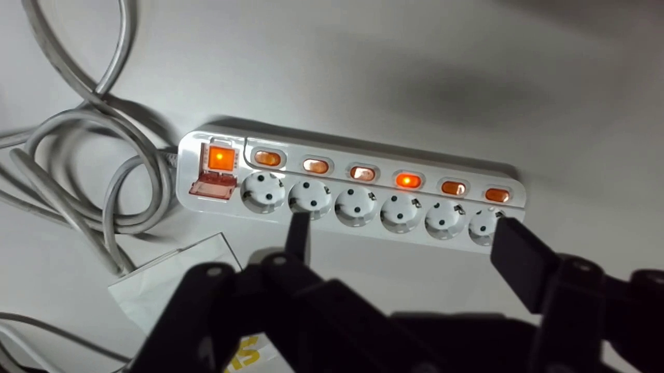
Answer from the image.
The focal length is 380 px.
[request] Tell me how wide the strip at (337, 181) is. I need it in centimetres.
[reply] Looks like 9.0cm.
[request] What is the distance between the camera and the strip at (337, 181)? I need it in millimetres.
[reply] It's 336mm away.
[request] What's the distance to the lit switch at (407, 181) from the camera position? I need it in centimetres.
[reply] Roughly 34.1cm.
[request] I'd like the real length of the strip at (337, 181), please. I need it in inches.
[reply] Approximately 12.3in.
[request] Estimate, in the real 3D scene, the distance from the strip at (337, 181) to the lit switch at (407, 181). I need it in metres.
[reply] That's roughly 0.063m.
